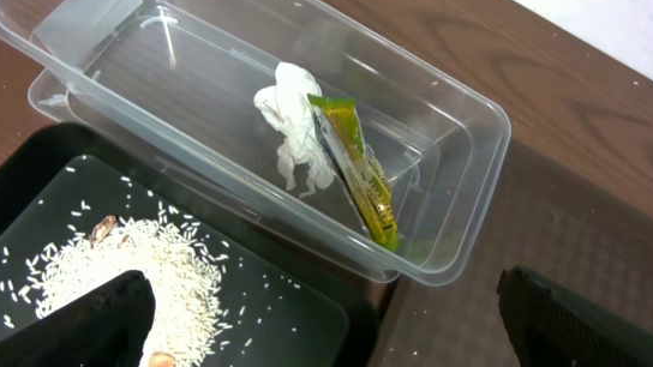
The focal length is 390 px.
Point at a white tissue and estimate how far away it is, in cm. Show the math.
Pixel: (281, 102)
Edge pixels: (277, 68), (320, 189)
Apparent span = √((320 - 277)² + (189 - 68)²) = 128 px
Actual span ≈ 10.4 cm
Depth = focal length · actual span / apparent span = 390 · 10.4 / 128 = 31.7 cm
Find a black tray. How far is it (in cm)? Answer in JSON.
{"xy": [4, 218], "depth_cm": 27.1}
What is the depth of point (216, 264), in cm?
29.3
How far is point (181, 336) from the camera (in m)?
0.271
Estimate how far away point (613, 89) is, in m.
0.449
